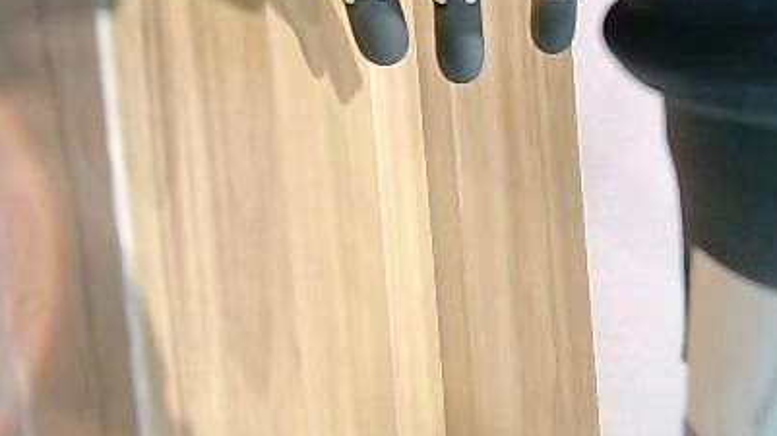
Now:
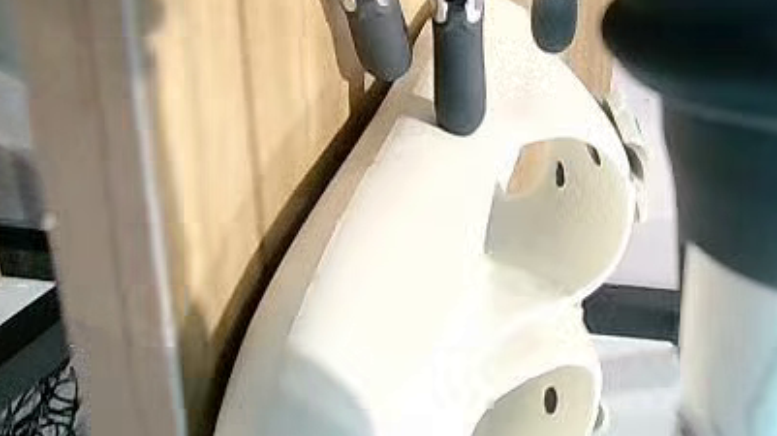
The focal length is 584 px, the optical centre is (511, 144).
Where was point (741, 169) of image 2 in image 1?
on the gripper
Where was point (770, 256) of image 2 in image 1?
on the gripper
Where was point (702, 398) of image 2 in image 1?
on the gripper
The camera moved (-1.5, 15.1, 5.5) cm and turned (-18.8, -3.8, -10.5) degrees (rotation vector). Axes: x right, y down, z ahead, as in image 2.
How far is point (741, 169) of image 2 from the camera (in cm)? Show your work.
In image 1: it moves with the camera, so can't triangulate
Depth by eye ≈ 5.3 cm
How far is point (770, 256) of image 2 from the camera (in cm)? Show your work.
In image 1: it moves with the camera, so can't triangulate
Depth by eye ≈ 5.6 cm
